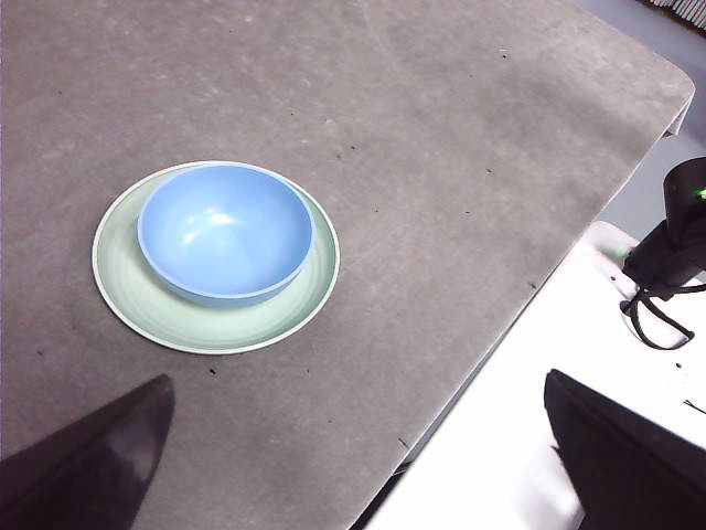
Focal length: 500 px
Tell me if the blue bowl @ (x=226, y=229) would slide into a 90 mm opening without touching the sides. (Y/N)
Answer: N.
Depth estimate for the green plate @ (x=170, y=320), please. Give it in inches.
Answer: 15.8 in.
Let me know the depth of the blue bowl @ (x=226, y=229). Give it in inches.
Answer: 18.1 in.
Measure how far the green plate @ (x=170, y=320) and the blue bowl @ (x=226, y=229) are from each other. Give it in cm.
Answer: 10.1 cm.
